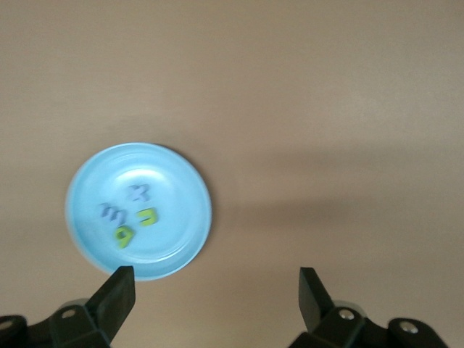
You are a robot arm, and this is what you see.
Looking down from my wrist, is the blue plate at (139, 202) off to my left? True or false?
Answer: true
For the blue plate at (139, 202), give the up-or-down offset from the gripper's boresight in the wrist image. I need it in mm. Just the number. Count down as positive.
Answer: -3
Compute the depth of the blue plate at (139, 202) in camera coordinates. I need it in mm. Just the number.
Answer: 412
